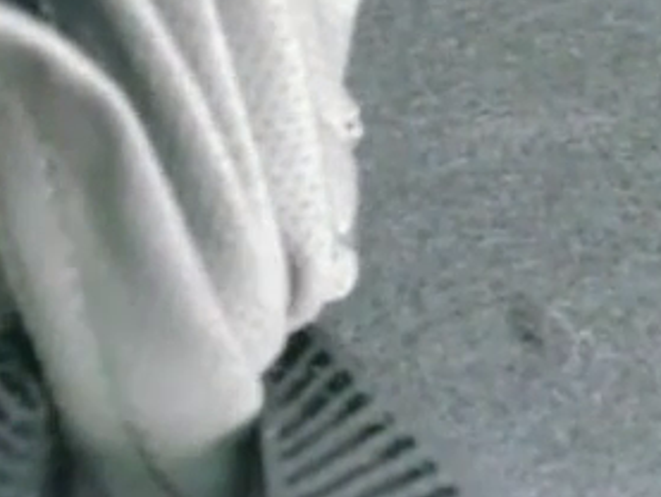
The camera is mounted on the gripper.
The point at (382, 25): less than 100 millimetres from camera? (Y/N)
N.
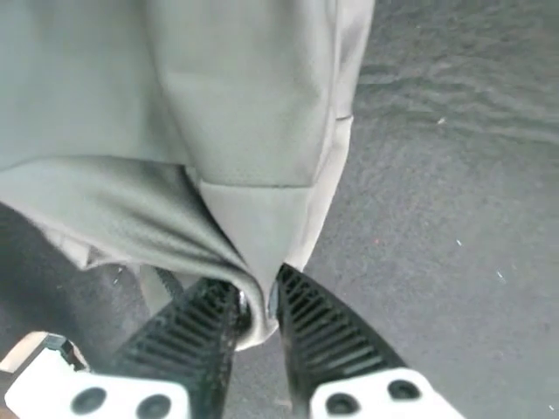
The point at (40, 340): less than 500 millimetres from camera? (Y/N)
Y.
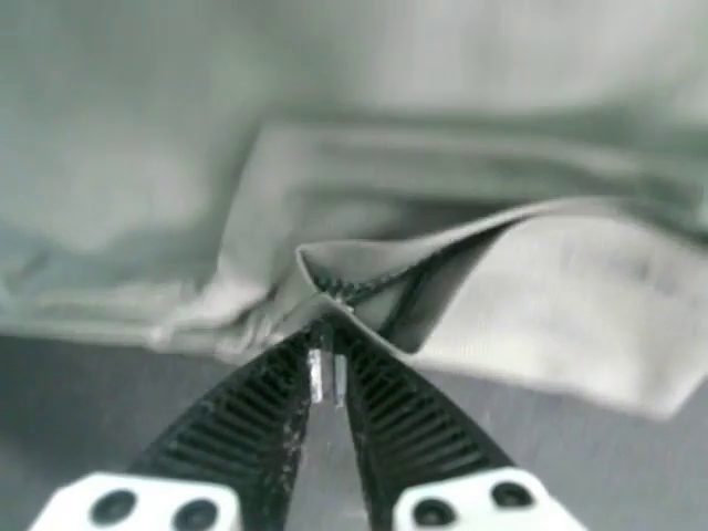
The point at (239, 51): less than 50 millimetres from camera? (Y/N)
N.
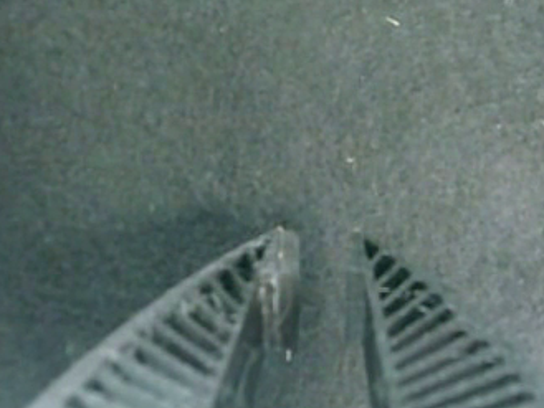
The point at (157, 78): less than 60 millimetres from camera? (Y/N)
N.
